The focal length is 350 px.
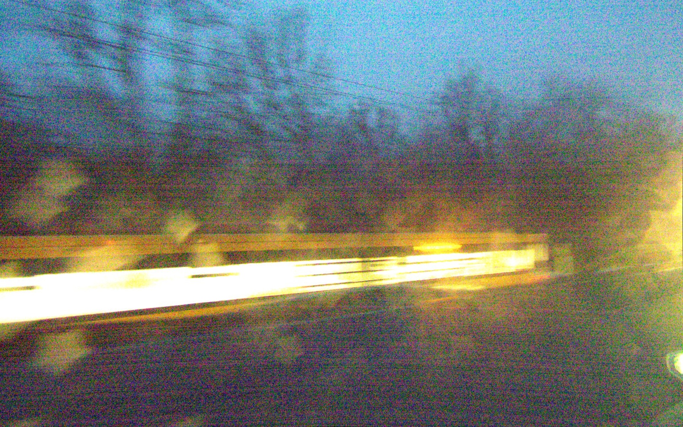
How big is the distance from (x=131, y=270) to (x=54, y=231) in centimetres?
193

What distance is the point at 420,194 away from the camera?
3367 centimetres

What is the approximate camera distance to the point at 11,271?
8.34 m

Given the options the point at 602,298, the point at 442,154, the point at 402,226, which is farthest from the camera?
the point at 442,154

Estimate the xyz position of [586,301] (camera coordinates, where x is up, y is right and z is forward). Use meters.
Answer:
(-1.51, 4.45, 6.43)

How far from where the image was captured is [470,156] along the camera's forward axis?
110 feet

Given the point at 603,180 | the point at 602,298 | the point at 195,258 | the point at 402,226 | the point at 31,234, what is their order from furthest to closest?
1. the point at 603,180
2. the point at 402,226
3. the point at 195,258
4. the point at 31,234
5. the point at 602,298

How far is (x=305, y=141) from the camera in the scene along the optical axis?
32.8m

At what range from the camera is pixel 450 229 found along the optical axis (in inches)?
625

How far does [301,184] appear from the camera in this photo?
26.8 meters

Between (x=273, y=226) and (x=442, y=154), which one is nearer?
(x=273, y=226)

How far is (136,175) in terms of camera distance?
18.0 metres

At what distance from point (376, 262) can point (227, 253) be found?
19.0 ft

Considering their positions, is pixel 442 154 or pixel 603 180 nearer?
pixel 603 180

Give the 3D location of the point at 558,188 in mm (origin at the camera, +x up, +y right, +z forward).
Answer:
(3648, 29318, 47976)

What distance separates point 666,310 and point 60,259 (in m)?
12.8

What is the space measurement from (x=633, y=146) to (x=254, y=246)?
23.6 m

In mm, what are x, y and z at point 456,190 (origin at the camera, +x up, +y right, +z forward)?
(2262, 10285, 32127)

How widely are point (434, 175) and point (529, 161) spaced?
16.4 metres

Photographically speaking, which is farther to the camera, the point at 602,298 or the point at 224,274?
the point at 224,274

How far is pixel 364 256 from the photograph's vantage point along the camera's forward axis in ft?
44.0

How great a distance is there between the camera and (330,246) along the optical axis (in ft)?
41.3

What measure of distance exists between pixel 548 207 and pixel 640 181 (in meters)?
20.6
